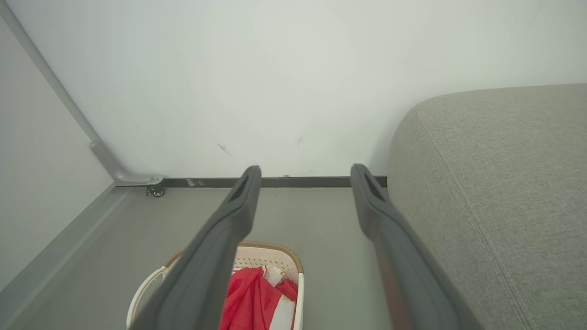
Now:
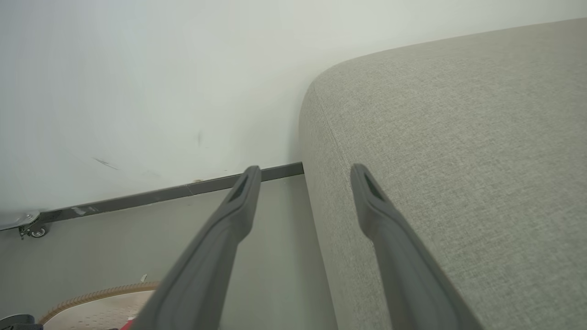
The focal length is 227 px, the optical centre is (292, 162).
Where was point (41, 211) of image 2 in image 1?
[164, 177]
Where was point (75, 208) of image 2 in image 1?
[188, 179]
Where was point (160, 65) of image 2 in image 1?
[289, 81]
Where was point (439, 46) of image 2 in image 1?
[539, 92]
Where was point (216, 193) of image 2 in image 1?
[299, 189]
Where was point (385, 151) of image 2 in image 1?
[488, 169]
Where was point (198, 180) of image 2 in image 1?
[286, 176]
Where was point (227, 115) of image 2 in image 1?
[327, 126]
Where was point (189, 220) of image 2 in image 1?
[275, 207]
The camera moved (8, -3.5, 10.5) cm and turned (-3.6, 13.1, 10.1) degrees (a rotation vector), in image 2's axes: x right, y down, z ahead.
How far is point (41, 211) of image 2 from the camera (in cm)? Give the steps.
In image 1: (164, 177)
Lens distortion: too large to triangulate
Depth by eye ≈ 64.7 cm
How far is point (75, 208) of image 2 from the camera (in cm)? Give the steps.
In image 1: (188, 179)
Lens distortion: too large to triangulate
Depth by eye ≈ 65.8 cm
